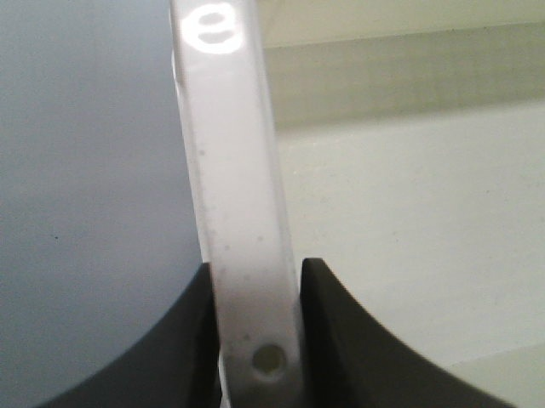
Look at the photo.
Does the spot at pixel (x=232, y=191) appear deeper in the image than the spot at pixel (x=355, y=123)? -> No
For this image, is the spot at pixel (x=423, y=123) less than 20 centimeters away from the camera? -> No
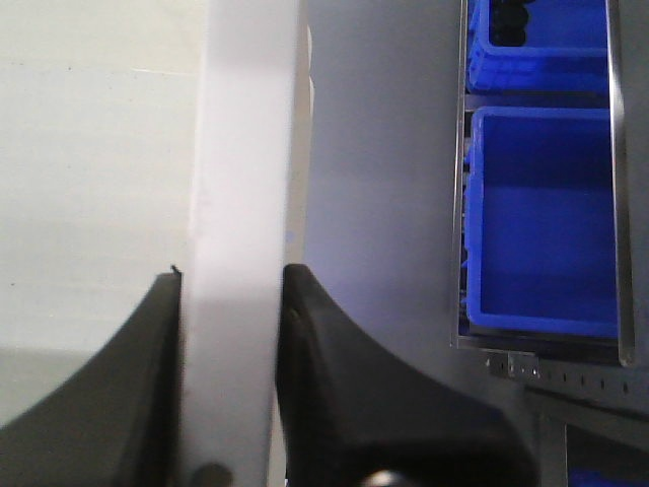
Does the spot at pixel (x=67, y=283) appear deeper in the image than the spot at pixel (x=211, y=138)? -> Yes
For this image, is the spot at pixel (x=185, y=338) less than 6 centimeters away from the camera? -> No
